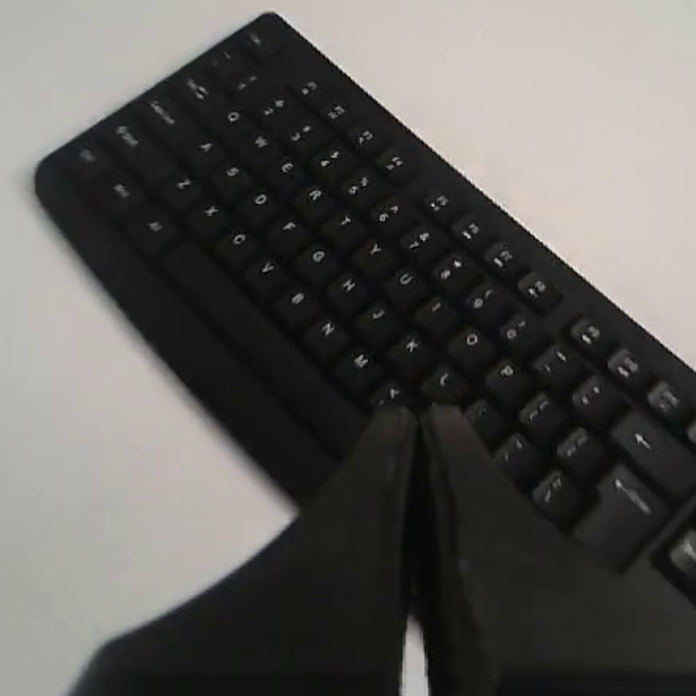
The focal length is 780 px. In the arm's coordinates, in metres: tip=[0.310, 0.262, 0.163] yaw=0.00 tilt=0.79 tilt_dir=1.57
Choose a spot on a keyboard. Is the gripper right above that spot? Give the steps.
Keyboard: at (314, 270)
Spot straight below the gripper: (397, 588)
Offset right in the picture ≈ -0.035 m
Offset up in the picture ≈ 0.119 m
Picture right, in the arm's axes = (cos(yaw), sin(yaw)) = (cos(0.00), sin(0.00)) = (1.000, 0.000)
Picture up, in the arm's axes = (-sin(yaw), cos(yaw)) = (0.000, 1.000)
Move = offset right · picture right + offset up · picture up = -0.035 · (1.000, 0.000) + 0.119 · (0.000, 1.000) = (-0.035, 0.119) m
Target = tip + move = (0.310, 0.262) + (-0.035, 0.119) = (0.275, 0.381) m
Length of the move = √((-0.035)² + 0.119²) = 0.124 m
Lined up (within 0.02 m)? 0.124 ≥ 0.02, so no
